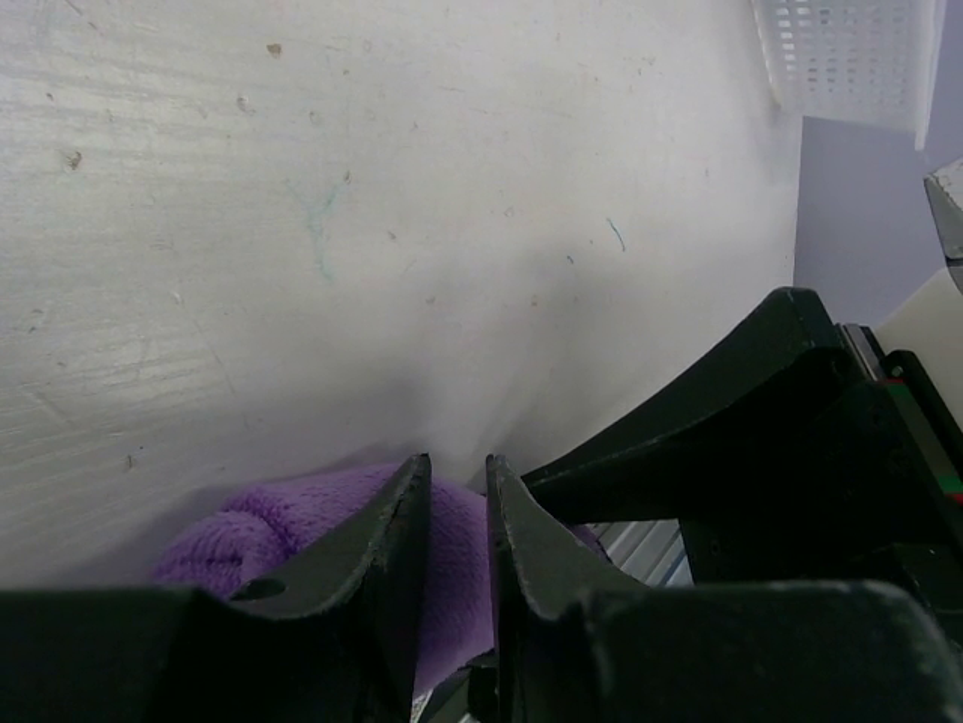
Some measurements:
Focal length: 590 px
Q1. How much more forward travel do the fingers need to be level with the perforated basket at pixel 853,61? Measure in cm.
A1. 34.0 cm ahead.

